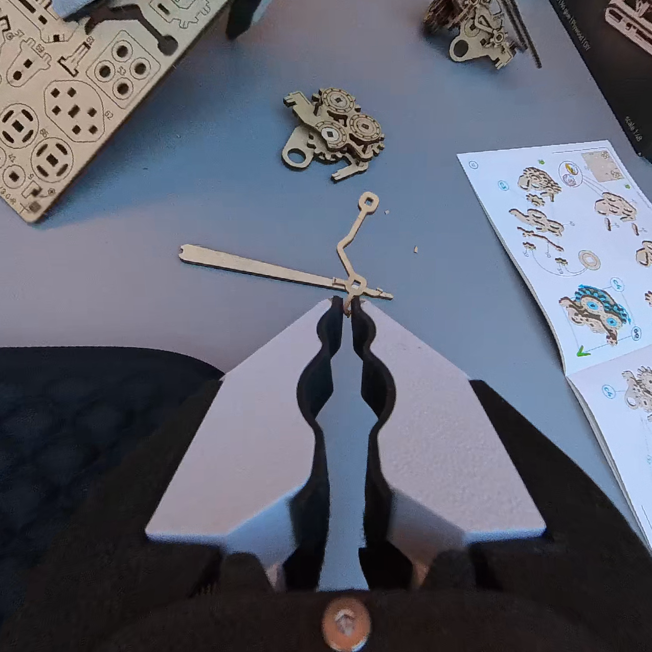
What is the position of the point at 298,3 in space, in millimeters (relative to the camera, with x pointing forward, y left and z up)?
(282, 16, 214)

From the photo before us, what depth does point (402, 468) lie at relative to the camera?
0.073 metres

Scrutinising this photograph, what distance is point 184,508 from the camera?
0.226 feet

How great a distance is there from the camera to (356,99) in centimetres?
26.1

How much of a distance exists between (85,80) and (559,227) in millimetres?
262

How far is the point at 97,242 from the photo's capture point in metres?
0.193

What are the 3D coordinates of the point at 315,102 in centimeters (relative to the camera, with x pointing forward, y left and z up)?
(24.6, 0.5, 13.1)

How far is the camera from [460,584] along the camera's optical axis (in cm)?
5.5

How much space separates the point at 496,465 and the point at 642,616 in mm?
28

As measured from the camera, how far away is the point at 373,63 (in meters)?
0.277

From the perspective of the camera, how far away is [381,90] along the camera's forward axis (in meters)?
0.269

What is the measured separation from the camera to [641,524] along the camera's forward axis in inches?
7.57

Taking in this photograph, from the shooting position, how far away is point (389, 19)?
0.979 feet

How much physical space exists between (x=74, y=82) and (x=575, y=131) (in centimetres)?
31.6

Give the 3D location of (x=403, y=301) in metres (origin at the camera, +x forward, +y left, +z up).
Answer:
(0.215, -0.042, 0.012)

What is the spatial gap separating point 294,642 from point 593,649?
0.114ft
